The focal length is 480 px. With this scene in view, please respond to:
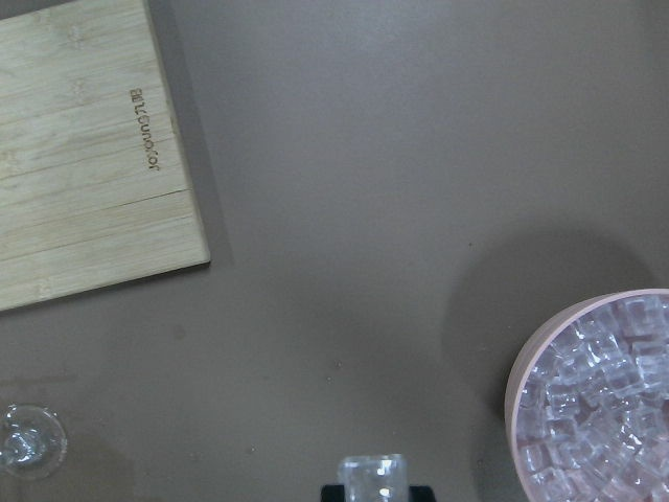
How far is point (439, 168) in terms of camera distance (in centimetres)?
42.2

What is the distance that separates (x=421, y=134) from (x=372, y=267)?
0.405 feet

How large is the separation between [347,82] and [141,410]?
34.6 centimetres

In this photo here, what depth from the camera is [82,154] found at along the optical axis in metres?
0.410

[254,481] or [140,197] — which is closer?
[140,197]

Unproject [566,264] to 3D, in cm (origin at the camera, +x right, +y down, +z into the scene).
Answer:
(20.2, 1.3, 42.3)

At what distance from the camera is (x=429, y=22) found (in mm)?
416

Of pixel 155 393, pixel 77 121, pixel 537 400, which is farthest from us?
pixel 155 393

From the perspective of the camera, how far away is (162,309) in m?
0.432

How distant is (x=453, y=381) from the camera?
1.410 ft

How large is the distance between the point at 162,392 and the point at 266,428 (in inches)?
3.88

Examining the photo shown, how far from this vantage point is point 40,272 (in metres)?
0.416

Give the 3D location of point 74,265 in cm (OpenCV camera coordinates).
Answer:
(-22.4, 1.3, 41.5)

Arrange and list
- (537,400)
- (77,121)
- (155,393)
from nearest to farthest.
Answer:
(537,400) < (77,121) < (155,393)

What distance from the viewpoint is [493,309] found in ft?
1.398

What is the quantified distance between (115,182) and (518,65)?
36.0 centimetres

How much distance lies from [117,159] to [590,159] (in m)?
0.406

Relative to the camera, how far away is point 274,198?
0.426 m

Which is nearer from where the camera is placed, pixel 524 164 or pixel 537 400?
pixel 537 400

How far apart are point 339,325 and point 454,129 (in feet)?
0.654

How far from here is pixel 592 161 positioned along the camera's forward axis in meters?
0.419

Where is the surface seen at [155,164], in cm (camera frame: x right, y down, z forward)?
(-15.3, -7.2, 40.9)
